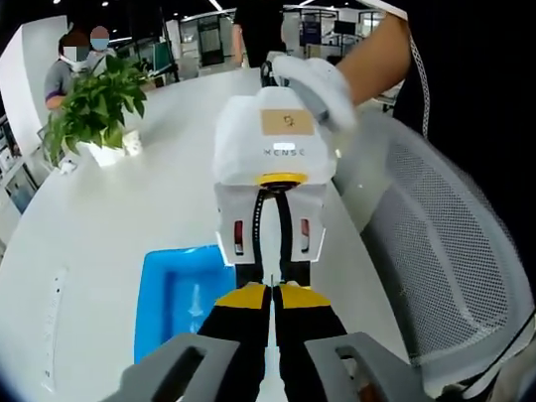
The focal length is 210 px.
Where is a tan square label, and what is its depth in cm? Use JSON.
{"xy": [288, 122], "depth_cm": 9.7}
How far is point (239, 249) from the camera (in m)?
0.15
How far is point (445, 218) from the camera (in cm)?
20.0
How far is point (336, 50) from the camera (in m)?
3.90
